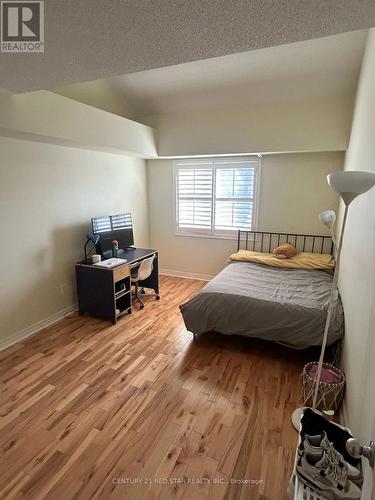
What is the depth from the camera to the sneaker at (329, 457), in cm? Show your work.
Edge pixels: (298, 459), (361, 459)
Real size across the view ~ 28.9 cm
Apparent size = 361 - 298 = 63 px
Focal length ~ 270 px
Distance = focal length * real size / apparent size = 270 * 28.9 / 63 = 123.9 cm
